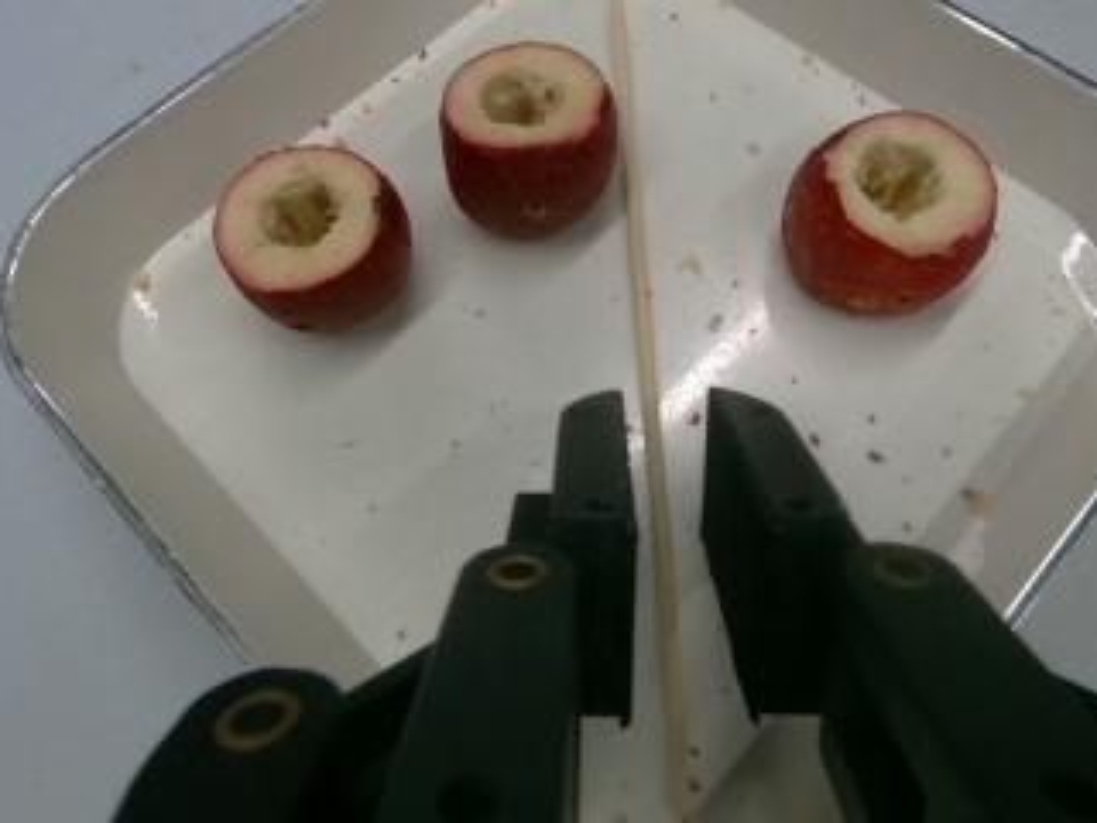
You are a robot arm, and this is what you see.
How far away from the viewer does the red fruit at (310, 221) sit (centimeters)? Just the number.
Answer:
12.3
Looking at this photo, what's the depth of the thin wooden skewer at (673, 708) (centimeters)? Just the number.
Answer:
10.3
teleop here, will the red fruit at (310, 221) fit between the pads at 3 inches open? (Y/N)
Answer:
Y
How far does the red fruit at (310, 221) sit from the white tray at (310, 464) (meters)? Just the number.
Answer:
0.040
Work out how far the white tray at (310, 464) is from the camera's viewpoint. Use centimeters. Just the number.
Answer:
11.8
